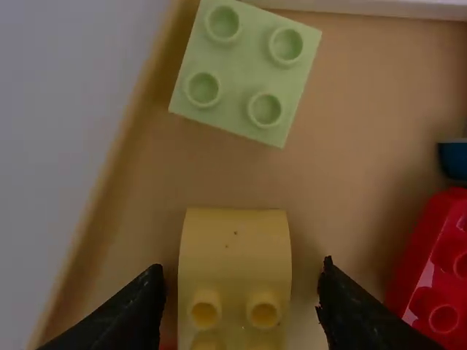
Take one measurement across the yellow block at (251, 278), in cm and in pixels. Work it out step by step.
True span ≈ 3.1 cm
Edge pixels: (178, 278), (291, 279)
Span in pixels = √((291 − 178)² + (279 − 278)²) = 113 px
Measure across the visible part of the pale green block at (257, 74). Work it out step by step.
True span ≈ 3.2 cm
Edge pixels: (185, 50), (304, 90)
Span in pixels = √((304 − 185)² + (90 − 50)²) = 126 px
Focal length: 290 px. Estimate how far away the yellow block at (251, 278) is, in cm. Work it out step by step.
Depth = focal length × true span ÷ span in pixels = 290 × 3.1 ÷ 113 = 8.0 cm
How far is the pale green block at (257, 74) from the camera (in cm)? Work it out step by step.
Depth = focal length × true span ÷ span in pixels = 290 × 3.2 ÷ 126 = 7.4 cm
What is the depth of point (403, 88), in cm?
9.3
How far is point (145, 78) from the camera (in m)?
0.089
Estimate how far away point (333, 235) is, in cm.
9.9
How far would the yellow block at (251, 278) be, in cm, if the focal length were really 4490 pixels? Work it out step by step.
Depth = focal length × true span ÷ span in pixels = 4490 × 3.1 ÷ 113 = 123.2 cm
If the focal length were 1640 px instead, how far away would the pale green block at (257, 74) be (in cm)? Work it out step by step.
Depth = focal length × true span ÷ span in pixels = 1640 × 3.2 ÷ 126 = 41.7 cm
